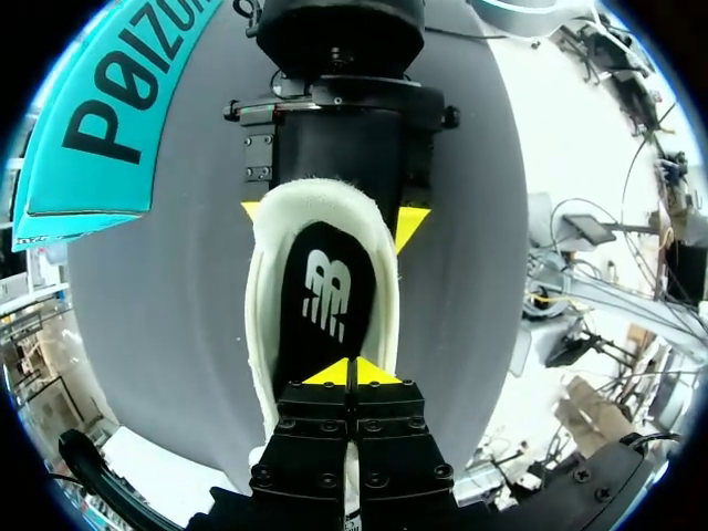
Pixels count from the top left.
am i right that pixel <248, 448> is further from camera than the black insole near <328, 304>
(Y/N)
Y
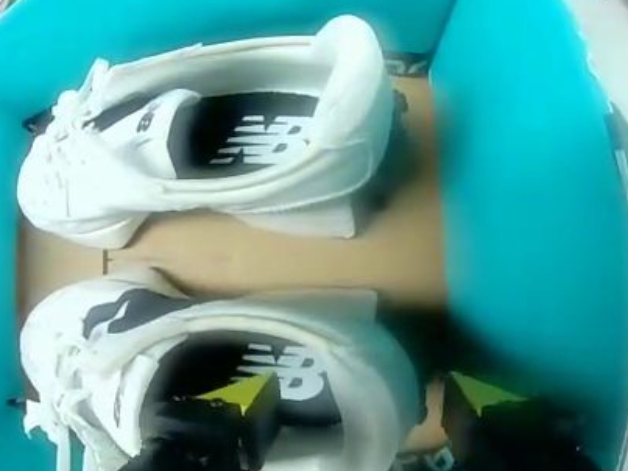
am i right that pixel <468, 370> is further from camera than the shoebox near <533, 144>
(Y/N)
Y
